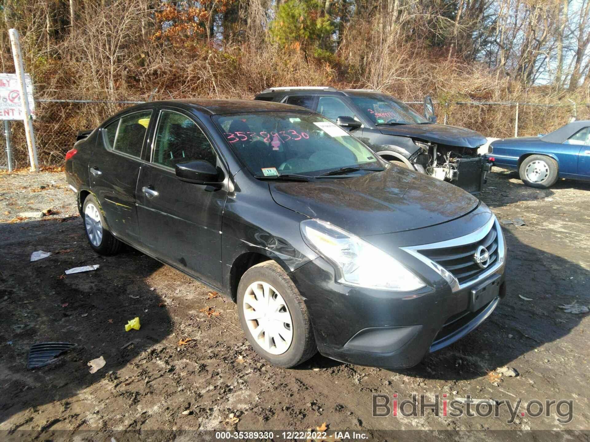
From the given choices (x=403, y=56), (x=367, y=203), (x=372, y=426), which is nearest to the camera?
(x=372, y=426)

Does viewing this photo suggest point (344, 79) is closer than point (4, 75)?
No

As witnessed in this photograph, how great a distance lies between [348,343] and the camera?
9.11 feet

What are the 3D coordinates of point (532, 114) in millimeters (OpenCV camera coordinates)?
(9441, -4247, 17844)

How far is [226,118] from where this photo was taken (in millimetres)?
3879

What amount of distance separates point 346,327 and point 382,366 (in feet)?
1.08

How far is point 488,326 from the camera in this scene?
379 centimetres

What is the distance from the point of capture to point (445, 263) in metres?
2.84

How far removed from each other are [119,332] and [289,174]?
1.89m

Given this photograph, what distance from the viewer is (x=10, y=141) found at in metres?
10.4

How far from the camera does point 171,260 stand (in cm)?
403

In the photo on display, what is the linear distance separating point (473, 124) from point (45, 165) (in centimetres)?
1431

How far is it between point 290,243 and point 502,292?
175cm

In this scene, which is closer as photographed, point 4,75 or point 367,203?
point 367,203

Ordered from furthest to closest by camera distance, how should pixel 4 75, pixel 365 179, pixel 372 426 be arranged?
pixel 4 75 > pixel 365 179 > pixel 372 426

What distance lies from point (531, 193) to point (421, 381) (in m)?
7.88

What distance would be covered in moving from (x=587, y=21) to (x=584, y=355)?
94.2ft

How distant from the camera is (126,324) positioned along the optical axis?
12.4 ft

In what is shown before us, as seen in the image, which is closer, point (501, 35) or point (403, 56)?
point (403, 56)

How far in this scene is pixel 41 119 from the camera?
36.6 ft

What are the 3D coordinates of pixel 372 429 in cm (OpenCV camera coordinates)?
(46, 123, 264)

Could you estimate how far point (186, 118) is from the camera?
400 cm

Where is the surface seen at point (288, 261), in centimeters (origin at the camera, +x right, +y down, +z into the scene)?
(-4, 27, 292)
